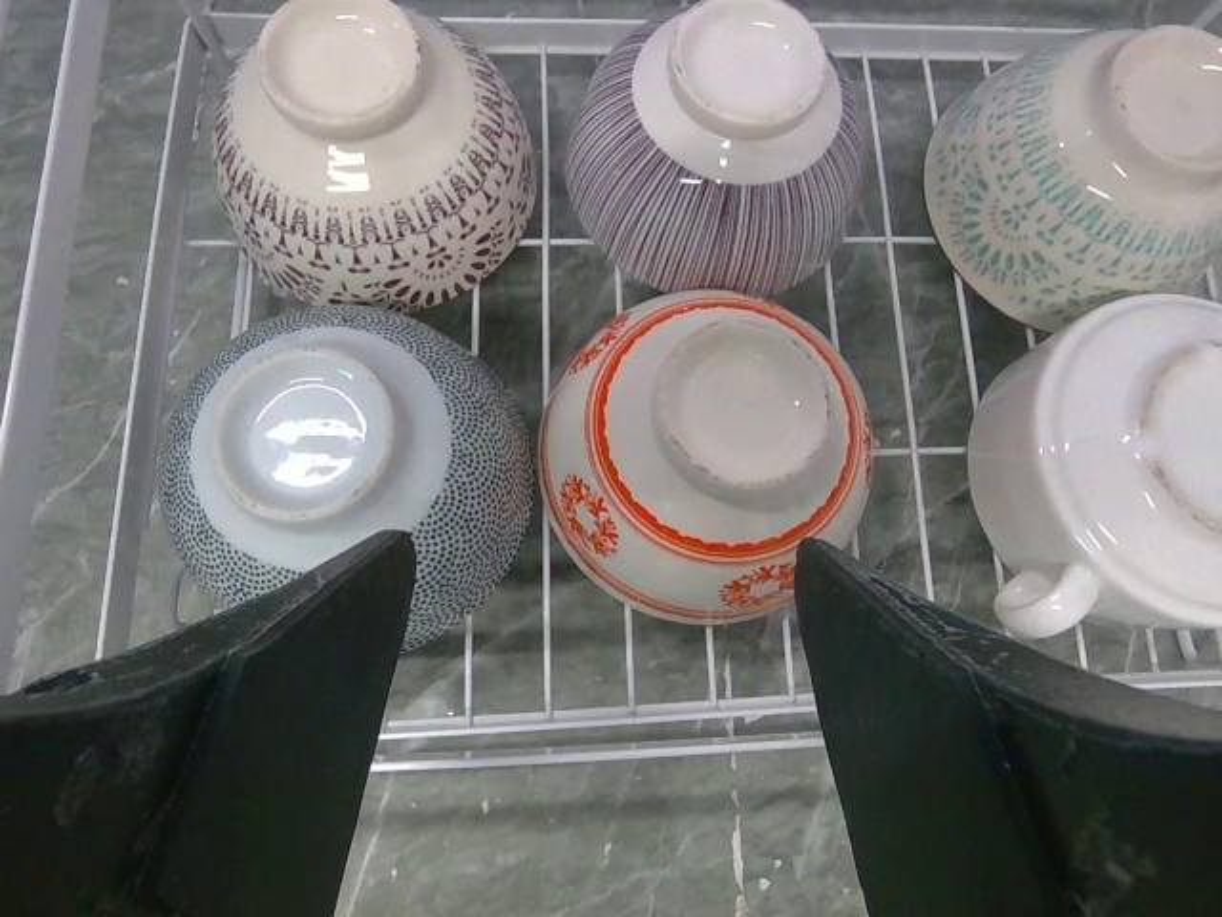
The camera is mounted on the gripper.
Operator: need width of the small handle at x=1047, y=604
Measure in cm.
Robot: 1.8 centimetres.
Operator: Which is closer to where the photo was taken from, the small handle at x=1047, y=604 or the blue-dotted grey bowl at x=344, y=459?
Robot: The blue-dotted grey bowl.
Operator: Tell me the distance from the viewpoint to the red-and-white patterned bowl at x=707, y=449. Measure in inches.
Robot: 7.8 inches.
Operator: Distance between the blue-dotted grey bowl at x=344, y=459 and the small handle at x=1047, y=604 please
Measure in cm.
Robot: 20.9 centimetres.
